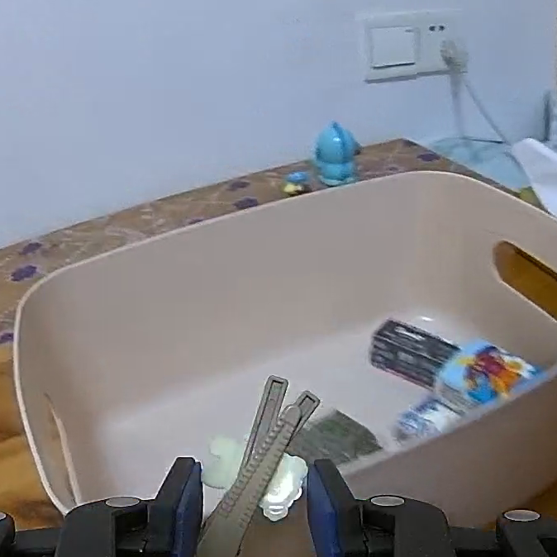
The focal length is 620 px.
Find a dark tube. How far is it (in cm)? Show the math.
Location: (411, 348)
Edge pixels: (400, 377), (421, 329)
Apparent size = sqrt((421 - 400)^2 + (377 - 329)^2) = 52 px
Actual size ≈ 3.5 cm
Depth = focal length * actual size / apparent size = 620 * 3.5 / 52 = 41.7 cm
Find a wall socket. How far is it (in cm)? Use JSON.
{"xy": [411, 45], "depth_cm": 73.9}
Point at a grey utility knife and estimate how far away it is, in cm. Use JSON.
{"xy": [248, 471], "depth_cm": 15.5}
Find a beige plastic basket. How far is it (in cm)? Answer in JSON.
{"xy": [173, 280], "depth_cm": 37.2}
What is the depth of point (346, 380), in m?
0.412
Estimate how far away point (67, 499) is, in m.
0.214
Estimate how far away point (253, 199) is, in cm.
67.7
